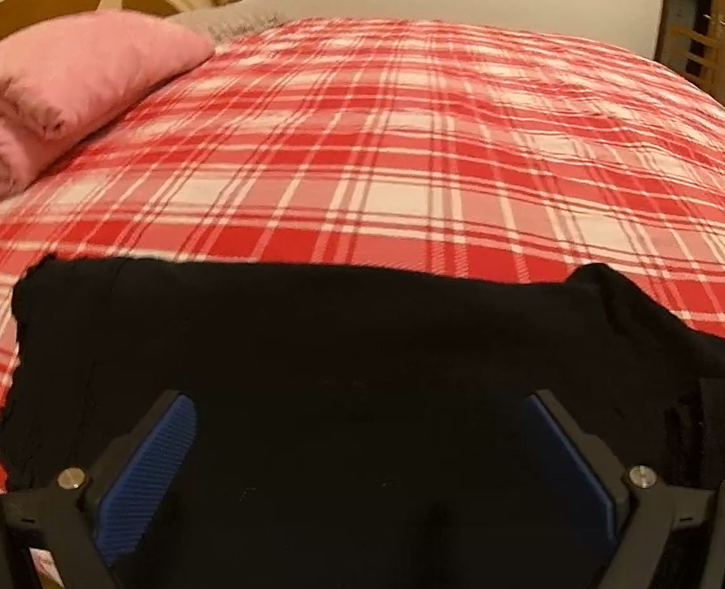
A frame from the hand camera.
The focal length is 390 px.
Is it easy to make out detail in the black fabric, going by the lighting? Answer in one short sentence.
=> No, the black fabric is so dark that most of its detail is lost.
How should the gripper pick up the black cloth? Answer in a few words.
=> Pinch a raised fold and lift
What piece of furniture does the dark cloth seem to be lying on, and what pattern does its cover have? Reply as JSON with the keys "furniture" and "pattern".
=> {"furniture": "bed", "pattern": "plaid"}
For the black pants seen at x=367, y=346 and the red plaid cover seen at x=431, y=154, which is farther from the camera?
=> the red plaid cover
